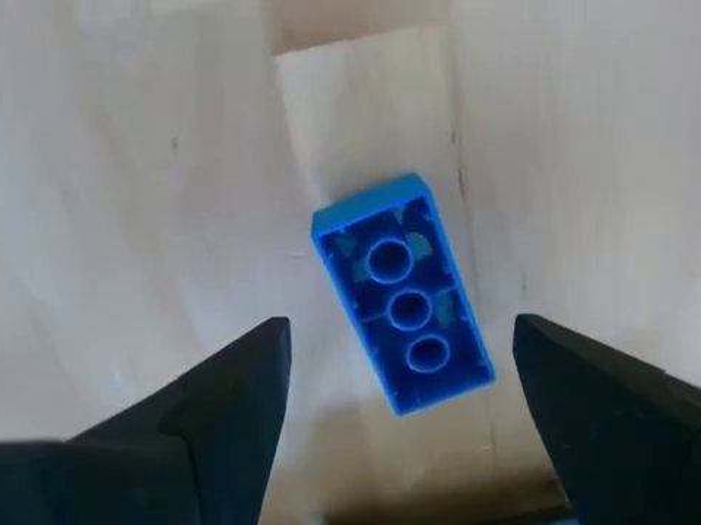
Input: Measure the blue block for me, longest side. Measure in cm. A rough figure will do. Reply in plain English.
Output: close to 7 cm
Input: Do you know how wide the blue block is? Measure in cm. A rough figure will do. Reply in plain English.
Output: Maybe 3 cm.
